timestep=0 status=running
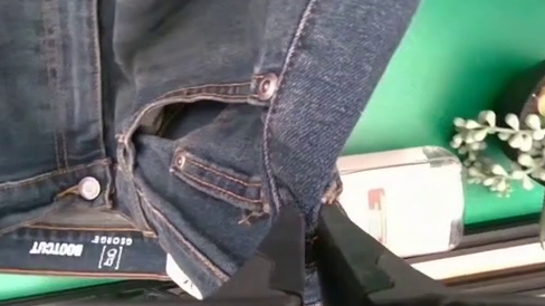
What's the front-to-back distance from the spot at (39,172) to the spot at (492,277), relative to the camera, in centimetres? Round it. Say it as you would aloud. twelve centimetres
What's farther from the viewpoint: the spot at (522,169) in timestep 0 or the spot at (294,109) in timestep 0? the spot at (522,169) in timestep 0
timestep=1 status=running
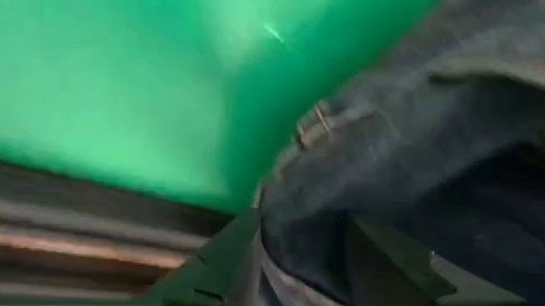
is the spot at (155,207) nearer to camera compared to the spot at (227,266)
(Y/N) N
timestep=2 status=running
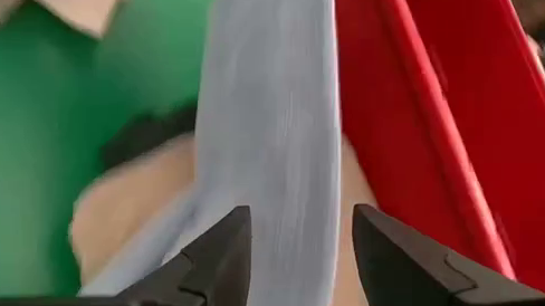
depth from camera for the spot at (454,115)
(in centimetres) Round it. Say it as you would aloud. sixty-nine centimetres
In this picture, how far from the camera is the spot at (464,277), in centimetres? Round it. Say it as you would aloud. six centimetres
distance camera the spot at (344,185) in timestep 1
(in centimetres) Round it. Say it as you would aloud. eleven centimetres
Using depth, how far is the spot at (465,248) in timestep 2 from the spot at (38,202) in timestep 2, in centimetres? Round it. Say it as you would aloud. thirty-eight centimetres
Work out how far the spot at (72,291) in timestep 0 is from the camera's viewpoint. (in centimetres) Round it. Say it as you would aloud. thirty-two centimetres
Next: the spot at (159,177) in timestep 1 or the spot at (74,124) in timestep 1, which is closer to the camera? the spot at (74,124) in timestep 1
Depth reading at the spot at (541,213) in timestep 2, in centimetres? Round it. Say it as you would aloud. sixty centimetres
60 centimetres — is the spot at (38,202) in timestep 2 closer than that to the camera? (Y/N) Y
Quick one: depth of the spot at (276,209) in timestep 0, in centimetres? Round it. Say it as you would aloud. eleven centimetres
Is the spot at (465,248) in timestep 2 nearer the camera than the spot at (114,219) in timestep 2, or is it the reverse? the spot at (114,219) in timestep 2
